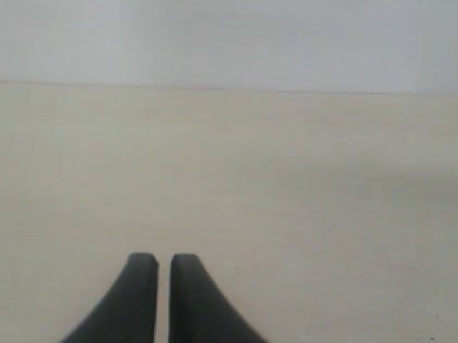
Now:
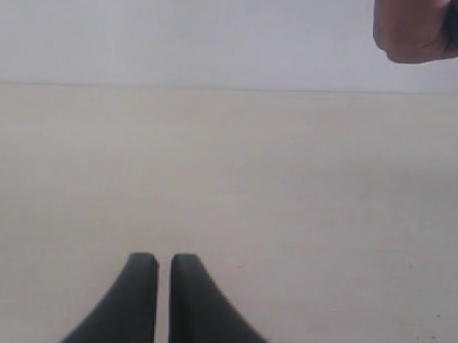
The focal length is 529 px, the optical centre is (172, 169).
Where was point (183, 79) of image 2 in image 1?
[183, 78]
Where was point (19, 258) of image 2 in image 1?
[19, 258]
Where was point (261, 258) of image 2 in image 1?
[260, 258]
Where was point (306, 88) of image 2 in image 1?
[306, 88]
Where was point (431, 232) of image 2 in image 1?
[430, 233]
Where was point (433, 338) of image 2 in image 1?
[432, 339]
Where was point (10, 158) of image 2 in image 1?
[9, 157]
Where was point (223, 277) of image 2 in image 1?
[222, 278]
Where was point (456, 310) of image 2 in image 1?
[455, 311]
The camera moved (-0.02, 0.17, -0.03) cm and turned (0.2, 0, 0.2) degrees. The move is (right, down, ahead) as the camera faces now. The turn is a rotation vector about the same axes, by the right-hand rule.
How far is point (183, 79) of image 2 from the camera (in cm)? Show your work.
Same point in image 1: (183, 78)
Lens distortion: small
Without the rotation = (183, 78) rotated by (-0.2, 0, -0.2) degrees = (183, 80)
Parallax in y = 80 - 79 = 1 px, too small to triangulate
Depth ≈ 71.1 cm
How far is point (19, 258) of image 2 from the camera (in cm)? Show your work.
Same point in image 1: (19, 258)
Lens distortion: small
Without the rotation = (19, 258) rotated by (-0.2, 0, -0.2) degrees = (19, 260)
Parallax in y = 260 - 258 = 2 px, too small to triangulate
Depth ≈ 44.3 cm
